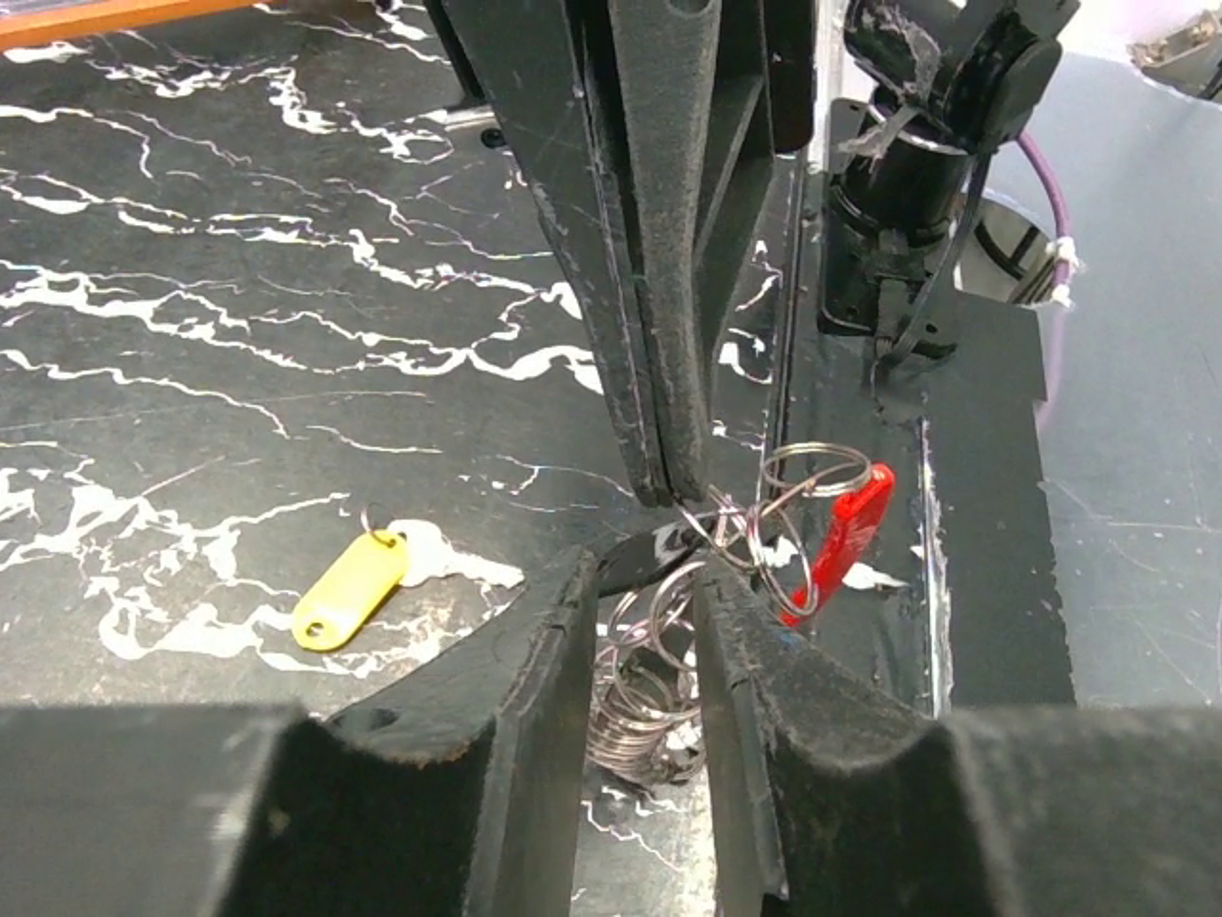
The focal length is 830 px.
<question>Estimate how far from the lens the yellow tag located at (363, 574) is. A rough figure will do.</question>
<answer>11 in</answer>
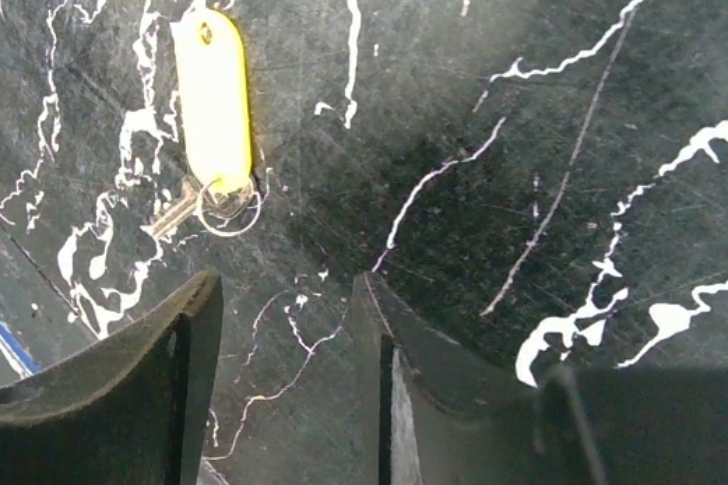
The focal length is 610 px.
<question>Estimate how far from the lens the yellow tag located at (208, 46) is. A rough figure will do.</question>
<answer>6 in</answer>
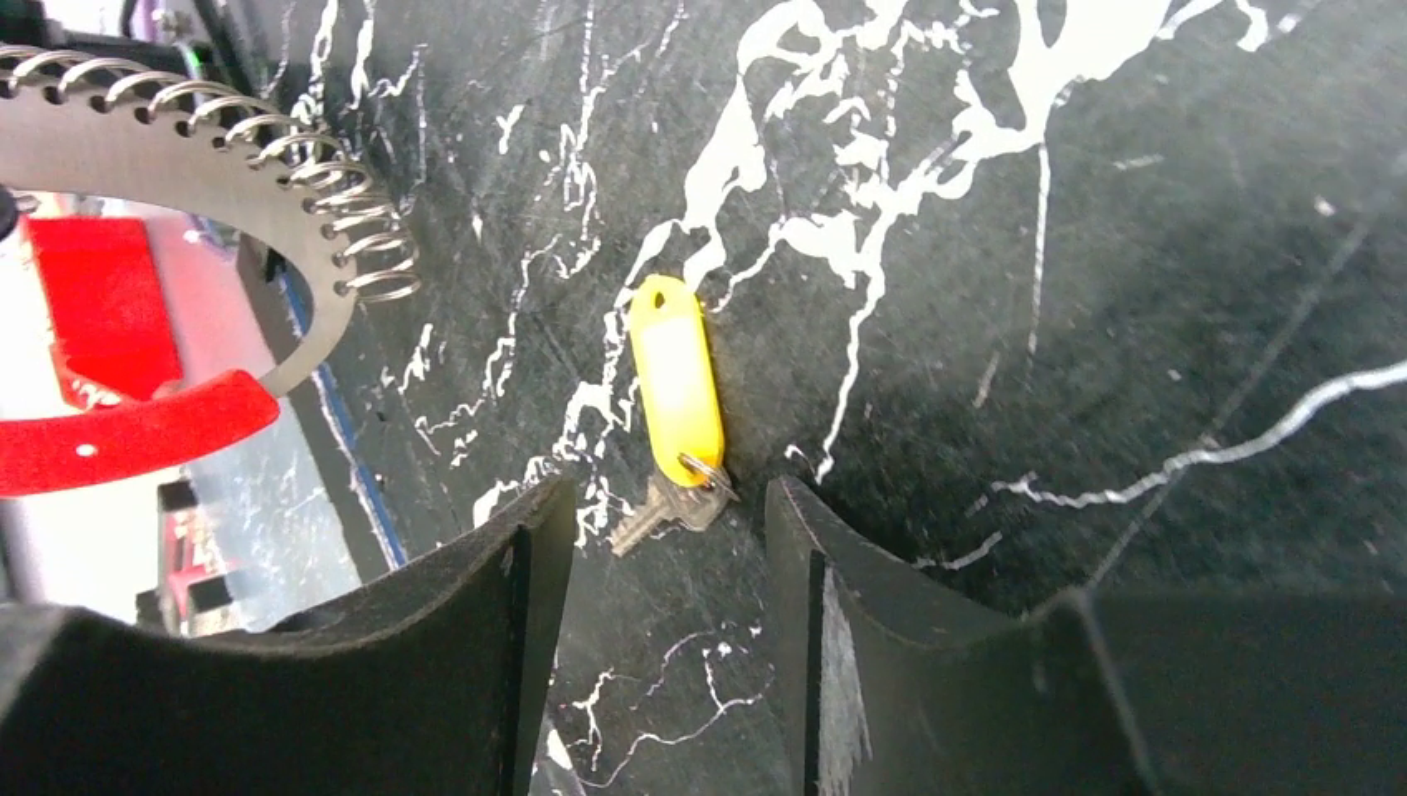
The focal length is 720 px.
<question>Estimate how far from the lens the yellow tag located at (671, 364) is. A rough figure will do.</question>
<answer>6 in</answer>
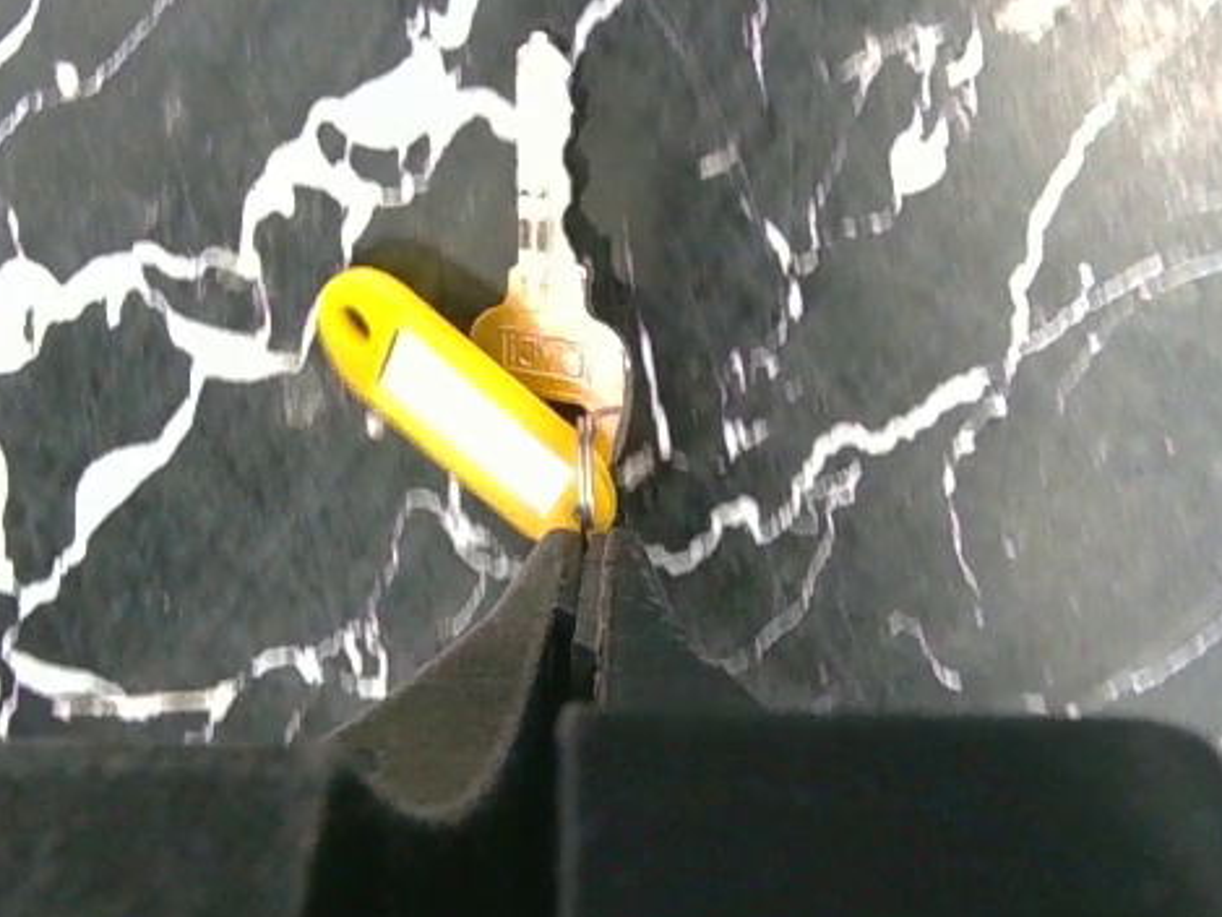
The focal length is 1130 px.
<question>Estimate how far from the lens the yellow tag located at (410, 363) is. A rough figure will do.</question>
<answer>6 in</answer>
